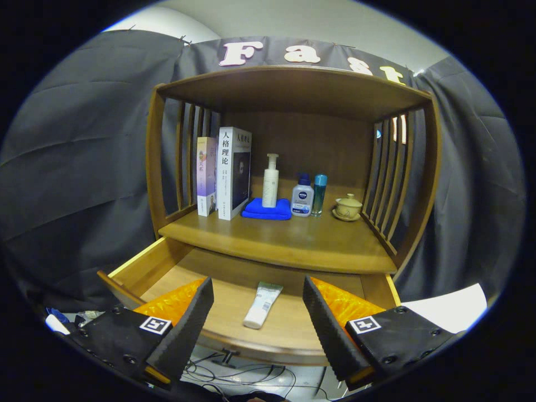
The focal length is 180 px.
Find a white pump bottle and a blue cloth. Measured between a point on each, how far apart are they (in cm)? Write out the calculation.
White pump bottle: at (271, 177), depth: about 51.8 cm
Blue cloth: at (255, 211), depth: about 49.6 cm
Offset in the image plane: about 11.8 cm
Depth offset = 51.8 - 49.6 = 2.2 cm
Distance = sqrt(offset in the image plane^2 + depth offset^2) = sqrt(11.8^2 + 2.2^2) = 12.0 cm
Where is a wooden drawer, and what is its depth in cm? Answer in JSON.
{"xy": [171, 263], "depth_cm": 40.8}
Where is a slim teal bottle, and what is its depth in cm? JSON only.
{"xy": [320, 179], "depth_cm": 48.8}
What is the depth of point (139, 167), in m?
0.81
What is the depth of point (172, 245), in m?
0.41
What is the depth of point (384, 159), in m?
0.42
